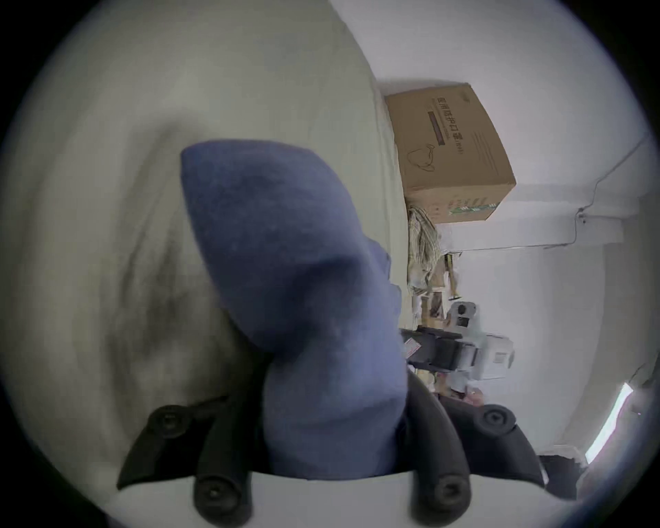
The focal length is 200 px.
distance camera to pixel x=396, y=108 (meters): 0.72
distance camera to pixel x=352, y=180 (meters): 0.18
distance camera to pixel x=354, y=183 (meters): 0.18
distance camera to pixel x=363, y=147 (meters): 0.23
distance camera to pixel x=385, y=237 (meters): 0.29
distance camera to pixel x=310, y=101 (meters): 0.11
